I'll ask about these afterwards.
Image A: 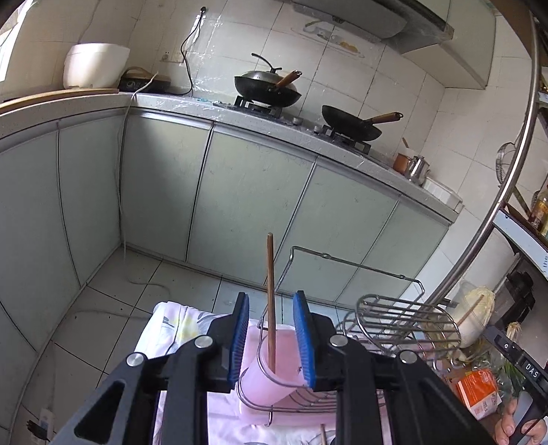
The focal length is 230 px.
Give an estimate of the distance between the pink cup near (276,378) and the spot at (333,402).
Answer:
~17.4 cm.
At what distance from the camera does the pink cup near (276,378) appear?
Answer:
~16.7 cm.
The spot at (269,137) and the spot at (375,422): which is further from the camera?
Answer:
The spot at (269,137).
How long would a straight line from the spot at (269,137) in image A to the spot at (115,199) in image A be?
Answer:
~71.2 cm.
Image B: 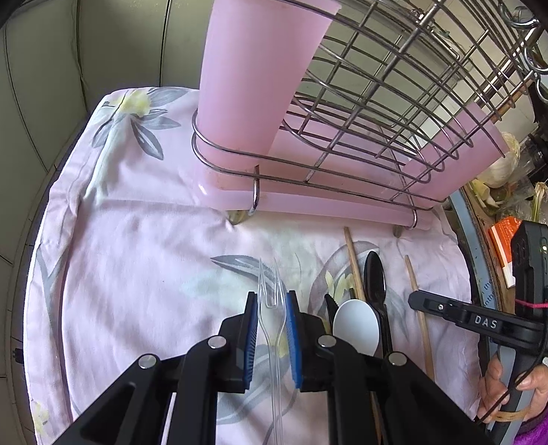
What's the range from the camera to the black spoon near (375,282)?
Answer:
~18.1 cm.
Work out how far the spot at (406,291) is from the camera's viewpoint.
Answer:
~20.0 cm.
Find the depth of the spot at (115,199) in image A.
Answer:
~84.0 cm.
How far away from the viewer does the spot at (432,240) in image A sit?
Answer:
~93.6 cm.
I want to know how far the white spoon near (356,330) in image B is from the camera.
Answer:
~15.1 cm.
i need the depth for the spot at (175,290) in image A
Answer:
~94.0 cm.
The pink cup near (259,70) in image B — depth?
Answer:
~9.1 cm.
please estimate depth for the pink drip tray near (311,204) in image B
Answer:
~17.5 cm.
